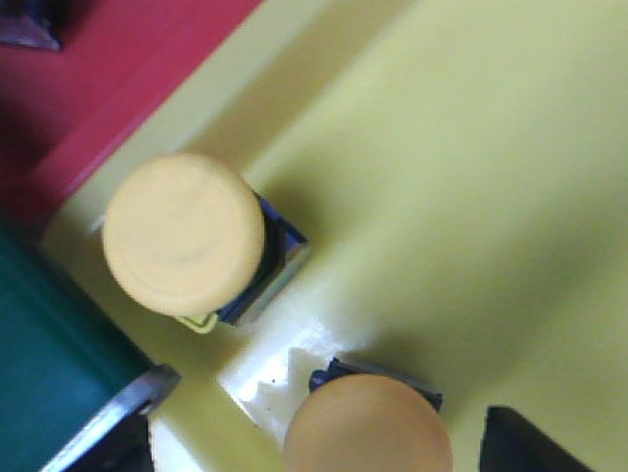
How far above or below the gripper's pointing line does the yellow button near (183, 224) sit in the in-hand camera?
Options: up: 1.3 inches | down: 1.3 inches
up: 1.3 inches

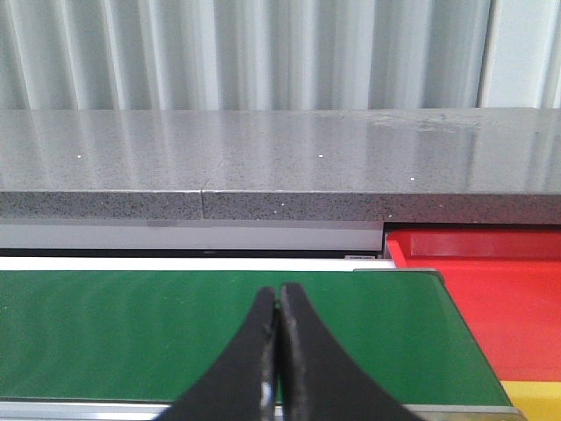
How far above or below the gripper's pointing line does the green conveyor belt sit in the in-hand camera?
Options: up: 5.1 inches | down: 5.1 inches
down: 5.1 inches

